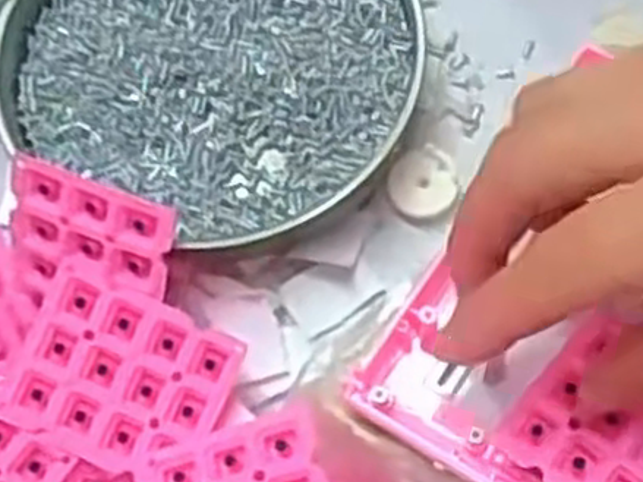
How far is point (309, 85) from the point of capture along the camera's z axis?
0.360 meters

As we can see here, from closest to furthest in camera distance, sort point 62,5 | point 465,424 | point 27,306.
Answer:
point 465,424
point 27,306
point 62,5

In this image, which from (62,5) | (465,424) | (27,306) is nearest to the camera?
(465,424)

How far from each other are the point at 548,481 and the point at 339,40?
0.545ft

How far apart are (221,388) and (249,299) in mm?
37

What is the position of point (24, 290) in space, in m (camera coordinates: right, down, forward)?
(-0.091, 0.016, 0.345)

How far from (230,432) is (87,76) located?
138 mm

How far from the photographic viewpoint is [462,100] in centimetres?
36.8

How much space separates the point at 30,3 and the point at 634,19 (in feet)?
0.672

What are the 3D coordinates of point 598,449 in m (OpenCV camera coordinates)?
(0.073, 0.055, 0.270)

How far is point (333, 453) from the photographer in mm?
293

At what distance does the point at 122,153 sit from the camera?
0.365 m

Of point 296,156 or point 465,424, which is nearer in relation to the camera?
point 465,424

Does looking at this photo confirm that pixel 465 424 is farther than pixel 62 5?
No

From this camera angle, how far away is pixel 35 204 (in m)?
0.327

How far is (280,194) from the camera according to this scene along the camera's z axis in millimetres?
355

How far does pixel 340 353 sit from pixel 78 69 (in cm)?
13.7

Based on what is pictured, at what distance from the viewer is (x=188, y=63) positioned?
371 millimetres

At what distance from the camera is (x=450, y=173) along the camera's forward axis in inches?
13.72

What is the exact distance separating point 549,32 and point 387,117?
7.0 cm

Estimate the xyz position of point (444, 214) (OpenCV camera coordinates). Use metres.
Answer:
(0.040, -0.009, 0.347)

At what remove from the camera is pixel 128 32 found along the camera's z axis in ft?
1.231
